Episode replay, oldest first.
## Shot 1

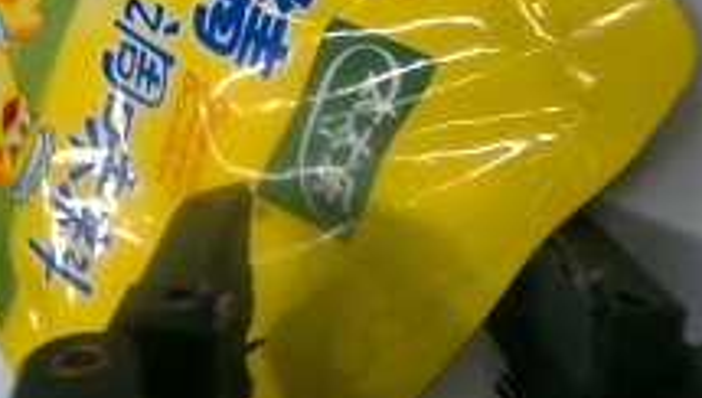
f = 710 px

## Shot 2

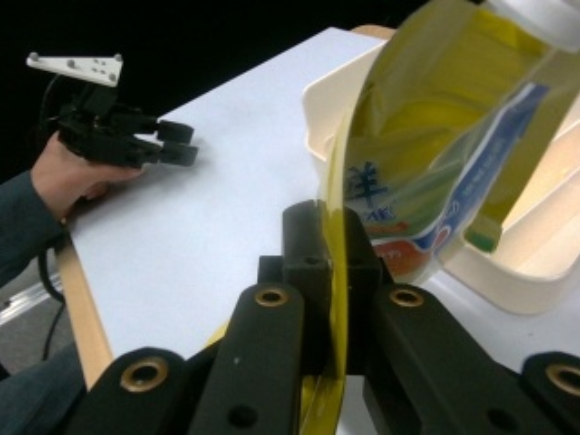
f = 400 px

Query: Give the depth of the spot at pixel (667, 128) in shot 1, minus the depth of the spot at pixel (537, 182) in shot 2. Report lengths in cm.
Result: -17.8
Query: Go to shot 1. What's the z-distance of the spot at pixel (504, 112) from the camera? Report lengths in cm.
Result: 8.9
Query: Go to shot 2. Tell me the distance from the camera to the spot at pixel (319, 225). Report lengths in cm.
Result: 9.6
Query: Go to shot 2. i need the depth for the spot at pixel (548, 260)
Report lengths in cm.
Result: 27.2
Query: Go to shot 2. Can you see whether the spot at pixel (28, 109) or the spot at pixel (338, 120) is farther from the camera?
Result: spot at pixel (28, 109)
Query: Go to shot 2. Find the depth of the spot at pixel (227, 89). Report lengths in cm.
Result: 58.7
